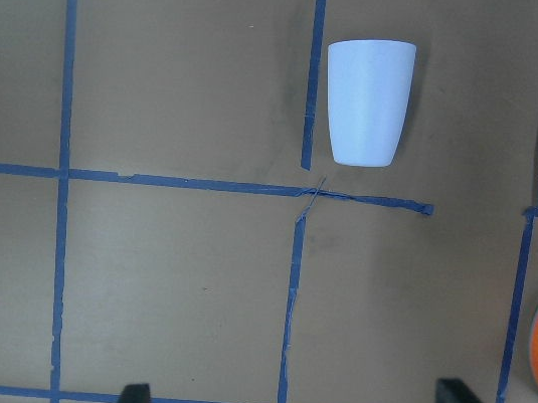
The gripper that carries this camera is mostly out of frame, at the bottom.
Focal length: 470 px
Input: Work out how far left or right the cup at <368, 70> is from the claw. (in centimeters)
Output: 8.2 cm right
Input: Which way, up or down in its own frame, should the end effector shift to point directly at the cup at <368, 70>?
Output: up
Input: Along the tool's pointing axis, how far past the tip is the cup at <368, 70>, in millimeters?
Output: 257 mm
